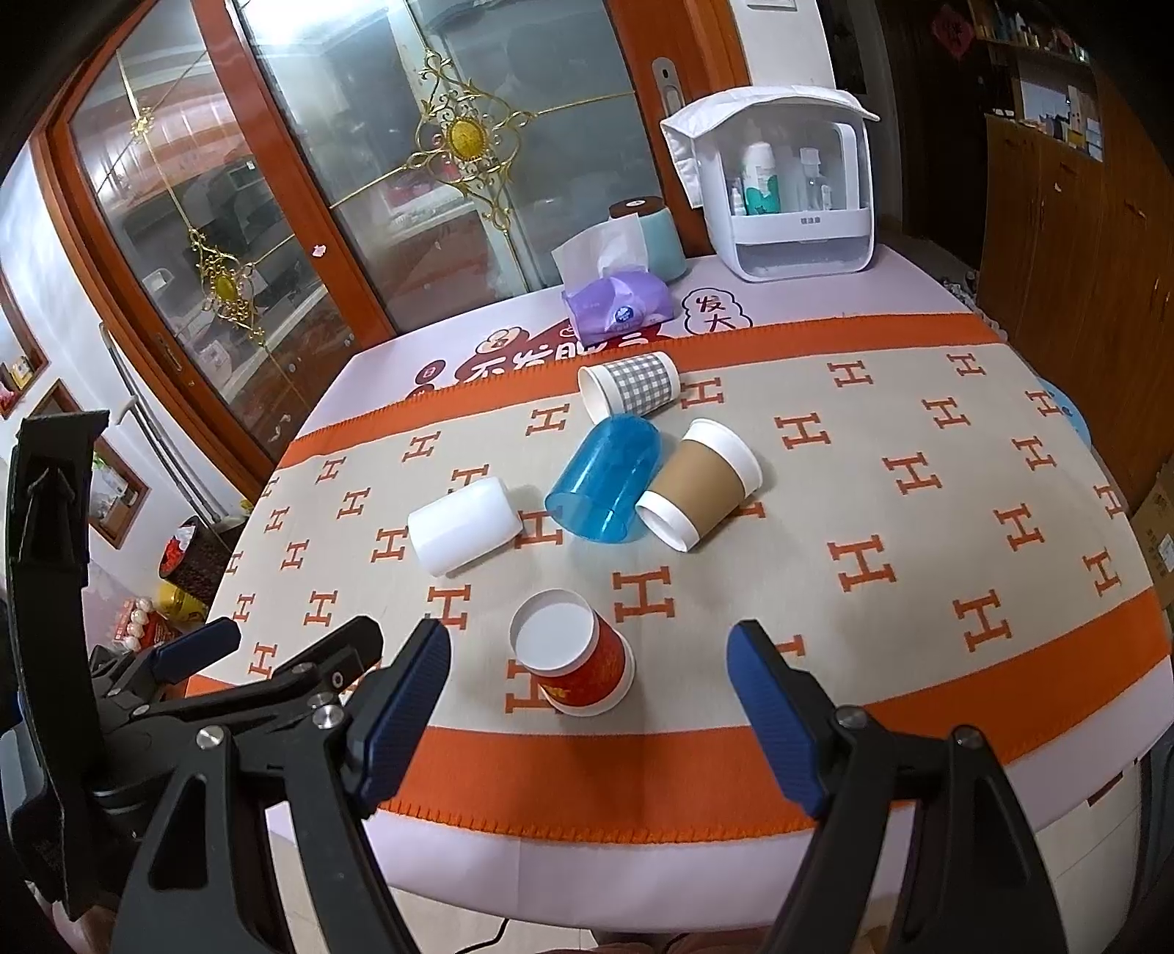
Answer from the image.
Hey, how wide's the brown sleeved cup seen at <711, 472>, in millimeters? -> 62 mm.
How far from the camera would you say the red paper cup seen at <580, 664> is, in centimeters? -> 24.5 cm.
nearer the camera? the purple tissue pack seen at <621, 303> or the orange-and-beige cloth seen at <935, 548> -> The orange-and-beige cloth.
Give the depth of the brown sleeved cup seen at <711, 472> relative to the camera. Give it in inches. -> 12.6 in.
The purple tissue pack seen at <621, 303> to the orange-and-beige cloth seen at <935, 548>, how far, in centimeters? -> 46.7 cm.
